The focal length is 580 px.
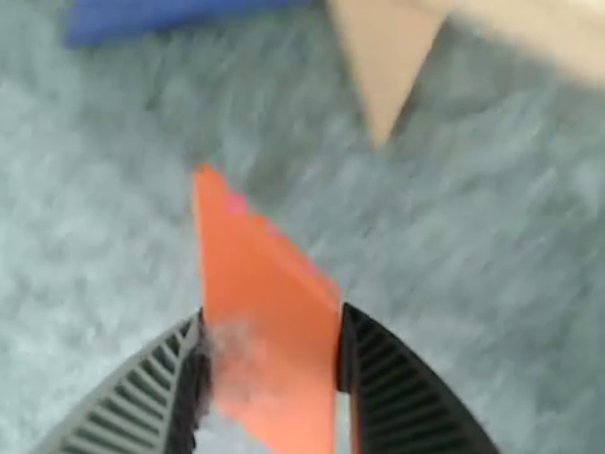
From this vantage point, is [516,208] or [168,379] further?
[516,208]

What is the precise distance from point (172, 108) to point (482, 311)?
11.0 centimetres

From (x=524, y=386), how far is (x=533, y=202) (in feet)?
0.198

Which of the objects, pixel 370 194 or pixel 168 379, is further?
pixel 370 194

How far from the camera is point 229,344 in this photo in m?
0.120

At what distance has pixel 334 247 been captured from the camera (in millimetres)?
176

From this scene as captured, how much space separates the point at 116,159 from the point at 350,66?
0.236ft

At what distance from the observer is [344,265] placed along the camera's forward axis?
17.7 centimetres

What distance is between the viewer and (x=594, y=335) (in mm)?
179

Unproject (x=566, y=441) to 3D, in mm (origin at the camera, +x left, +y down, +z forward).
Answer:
(-86, 70, 191)

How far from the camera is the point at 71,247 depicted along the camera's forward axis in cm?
18.0

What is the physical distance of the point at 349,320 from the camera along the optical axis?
0.409 feet

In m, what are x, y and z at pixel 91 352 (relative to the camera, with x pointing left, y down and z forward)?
(0.070, 0.042, 0.191)

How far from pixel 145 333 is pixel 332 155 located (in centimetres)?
8.4

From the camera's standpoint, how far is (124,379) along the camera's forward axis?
0.330 feet

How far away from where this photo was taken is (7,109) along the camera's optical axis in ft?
0.555

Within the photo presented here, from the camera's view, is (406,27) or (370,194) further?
(370,194)

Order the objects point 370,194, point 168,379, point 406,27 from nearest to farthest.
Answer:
point 168,379 → point 406,27 → point 370,194

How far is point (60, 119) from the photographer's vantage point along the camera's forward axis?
16.9 centimetres

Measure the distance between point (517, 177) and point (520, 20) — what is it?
4.2cm

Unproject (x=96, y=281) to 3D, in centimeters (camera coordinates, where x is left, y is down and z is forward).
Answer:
(6.5, 1.7, 18.3)

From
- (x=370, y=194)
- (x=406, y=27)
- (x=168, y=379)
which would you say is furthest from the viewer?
(x=370, y=194)
